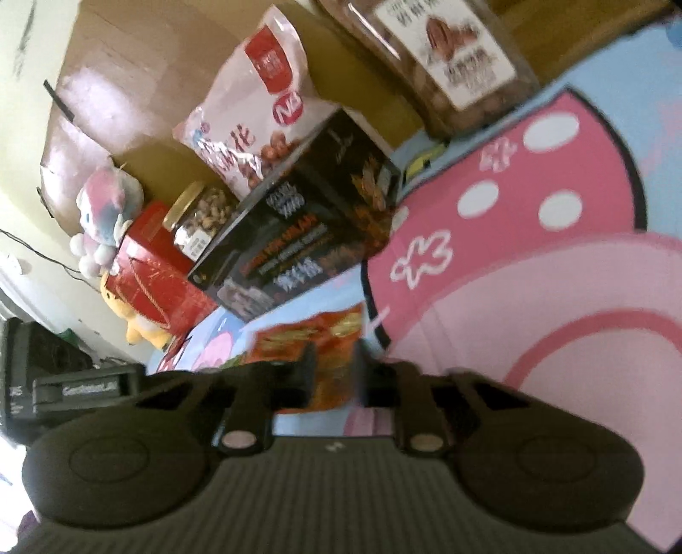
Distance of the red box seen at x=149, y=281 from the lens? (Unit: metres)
0.47 metres.
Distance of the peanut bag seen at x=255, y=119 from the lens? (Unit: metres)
0.33 metres.
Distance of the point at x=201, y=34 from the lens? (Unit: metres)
0.30 metres.
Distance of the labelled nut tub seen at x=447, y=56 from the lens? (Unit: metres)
0.17 metres.
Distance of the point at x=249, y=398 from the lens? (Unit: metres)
0.07 metres.
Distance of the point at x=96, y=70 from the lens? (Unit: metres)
0.33 metres.
